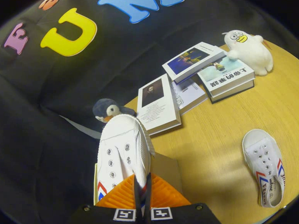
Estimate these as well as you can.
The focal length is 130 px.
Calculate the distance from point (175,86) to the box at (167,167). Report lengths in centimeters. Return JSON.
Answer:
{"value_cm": 37.3}
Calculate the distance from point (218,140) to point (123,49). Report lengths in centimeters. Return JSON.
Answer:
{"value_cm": 66.2}
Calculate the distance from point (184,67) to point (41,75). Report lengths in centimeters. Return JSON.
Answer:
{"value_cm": 88.1}
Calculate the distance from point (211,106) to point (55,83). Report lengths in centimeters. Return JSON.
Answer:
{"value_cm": 91.8}
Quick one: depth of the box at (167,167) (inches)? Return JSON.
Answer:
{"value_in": 10.9}
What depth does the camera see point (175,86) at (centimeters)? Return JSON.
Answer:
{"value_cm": 51.8}
